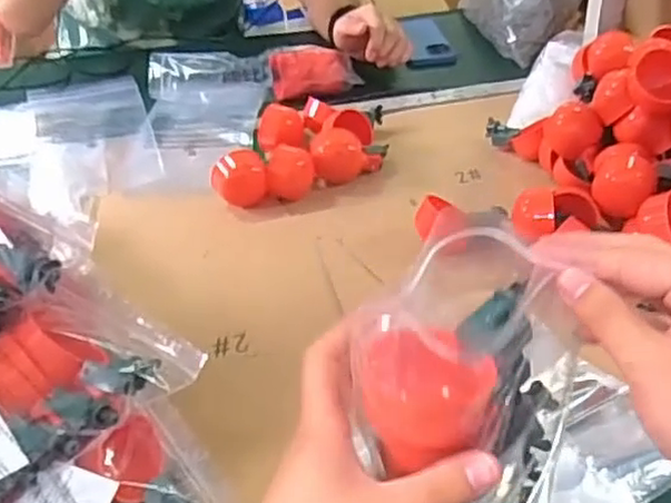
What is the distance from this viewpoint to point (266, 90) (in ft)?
3.591

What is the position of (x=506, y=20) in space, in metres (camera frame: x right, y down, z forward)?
(0.269, -0.354, 1.144)

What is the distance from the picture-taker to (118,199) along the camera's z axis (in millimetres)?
906

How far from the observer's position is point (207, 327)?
0.710 metres

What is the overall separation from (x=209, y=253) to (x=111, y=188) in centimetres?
20.7

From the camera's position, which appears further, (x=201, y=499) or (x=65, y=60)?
(x=65, y=60)

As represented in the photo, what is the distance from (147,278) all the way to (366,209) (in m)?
0.248

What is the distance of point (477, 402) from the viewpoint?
346mm

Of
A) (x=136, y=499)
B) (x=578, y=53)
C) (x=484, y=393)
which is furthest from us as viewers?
(x=578, y=53)

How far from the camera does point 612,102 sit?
786 millimetres

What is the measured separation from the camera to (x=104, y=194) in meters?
0.928

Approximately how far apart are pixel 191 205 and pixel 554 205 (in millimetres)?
416

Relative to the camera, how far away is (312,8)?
49.78 inches

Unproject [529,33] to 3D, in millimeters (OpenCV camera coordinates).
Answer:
(301, -332, 1131)

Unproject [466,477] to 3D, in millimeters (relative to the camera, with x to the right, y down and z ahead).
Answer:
(59, 102, 316)

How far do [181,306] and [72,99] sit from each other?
52.2 centimetres

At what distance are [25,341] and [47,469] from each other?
0.279 feet

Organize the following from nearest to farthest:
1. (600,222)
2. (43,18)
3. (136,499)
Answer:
(136,499), (600,222), (43,18)

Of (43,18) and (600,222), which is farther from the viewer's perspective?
(43,18)

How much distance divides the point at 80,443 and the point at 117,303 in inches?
5.32

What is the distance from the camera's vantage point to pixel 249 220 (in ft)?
2.784

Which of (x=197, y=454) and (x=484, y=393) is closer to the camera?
(x=484, y=393)

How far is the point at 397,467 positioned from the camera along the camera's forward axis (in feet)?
1.153
